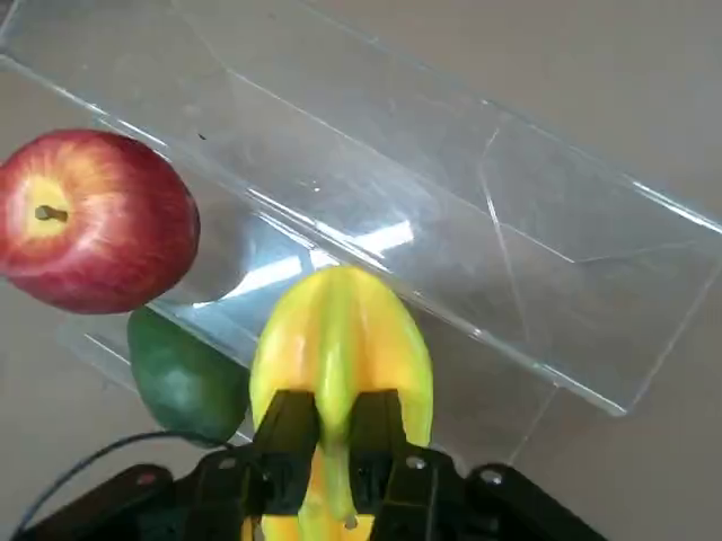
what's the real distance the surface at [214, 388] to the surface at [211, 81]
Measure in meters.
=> 0.225 meters
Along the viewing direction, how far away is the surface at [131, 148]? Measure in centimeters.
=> 17.6 centimeters
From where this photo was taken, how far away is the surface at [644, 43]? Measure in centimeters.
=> 29.2 centimeters
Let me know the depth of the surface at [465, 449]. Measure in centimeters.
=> 30.8 centimeters
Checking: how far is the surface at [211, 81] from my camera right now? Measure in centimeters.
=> 32.3 centimeters
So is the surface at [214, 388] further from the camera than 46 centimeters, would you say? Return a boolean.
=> False
